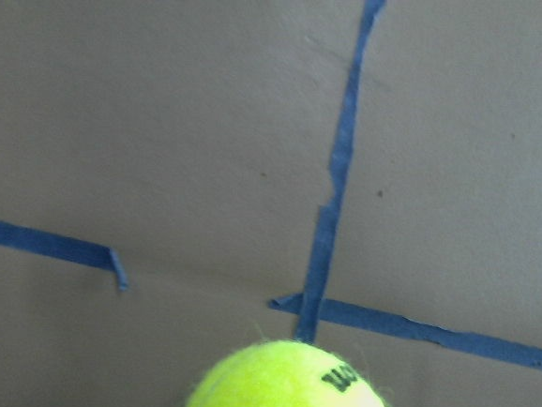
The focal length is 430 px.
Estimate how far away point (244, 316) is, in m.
0.19
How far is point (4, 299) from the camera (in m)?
0.18
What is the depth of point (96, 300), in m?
0.19
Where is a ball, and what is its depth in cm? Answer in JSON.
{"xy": [278, 394], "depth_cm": 13.4}
